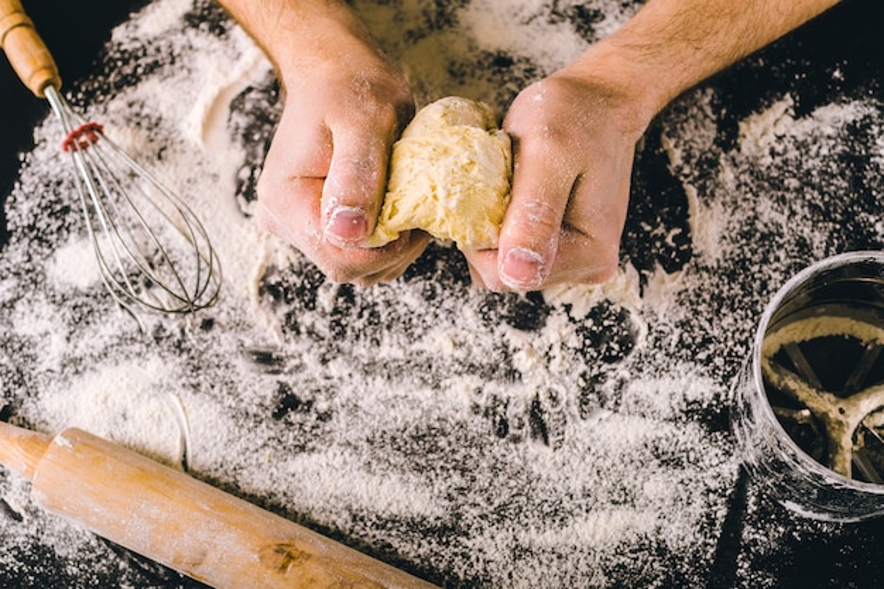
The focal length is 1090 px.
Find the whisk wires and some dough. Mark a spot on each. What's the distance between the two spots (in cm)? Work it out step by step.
Whisk wires: pixel (136, 226), depth ≈ 62.5 cm
Dough: pixel (448, 177), depth ≈ 48.4 cm
Gap across the image ≈ 17.9 cm
Depth gap = 62.5 - 48.4 = 14.1 cm
Straight-line distance = sqrt(gap across the image^2 + depth gap^2) = sqrt(17.9^2 + 14.1^2) = 22.8 cm
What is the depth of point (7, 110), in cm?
64.5
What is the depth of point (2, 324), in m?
0.62
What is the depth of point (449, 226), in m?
0.49
